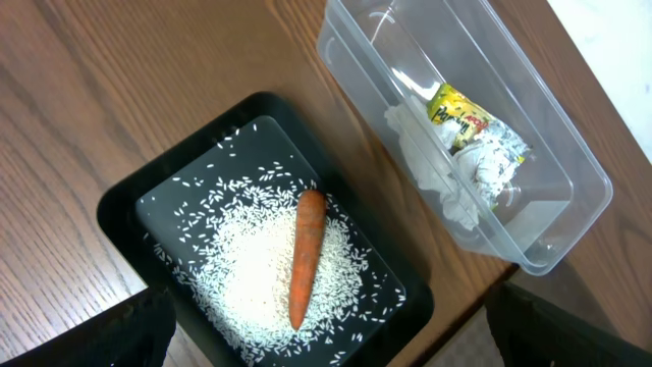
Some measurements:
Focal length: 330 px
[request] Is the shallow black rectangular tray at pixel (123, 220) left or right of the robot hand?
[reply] I'd say left.
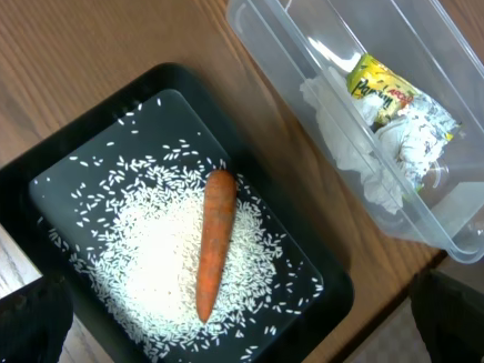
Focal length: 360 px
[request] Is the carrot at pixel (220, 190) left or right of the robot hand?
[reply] I'd say left.
